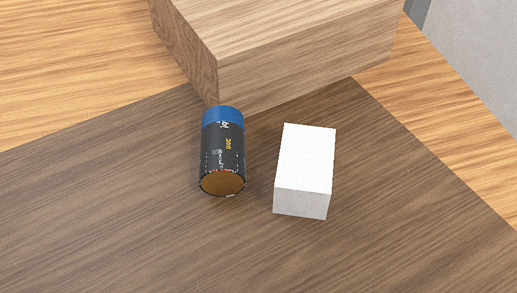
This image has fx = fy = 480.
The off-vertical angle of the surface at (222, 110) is 89 degrees.
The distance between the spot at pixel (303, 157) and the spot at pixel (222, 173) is 5.6cm.
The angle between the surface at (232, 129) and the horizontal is 29 degrees.
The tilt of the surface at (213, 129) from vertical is 69 degrees.
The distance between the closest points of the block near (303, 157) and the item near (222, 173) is 2.1cm.
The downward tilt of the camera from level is 50 degrees.
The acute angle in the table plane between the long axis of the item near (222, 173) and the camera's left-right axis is 88 degrees.
